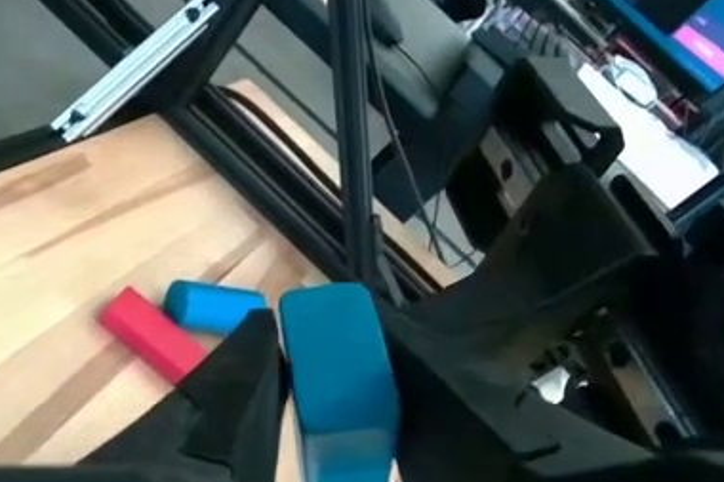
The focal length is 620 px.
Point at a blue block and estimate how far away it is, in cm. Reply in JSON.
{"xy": [345, 391], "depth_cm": 9.0}
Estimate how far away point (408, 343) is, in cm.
9.4
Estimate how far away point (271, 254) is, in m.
0.494
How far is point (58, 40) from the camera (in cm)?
203.8
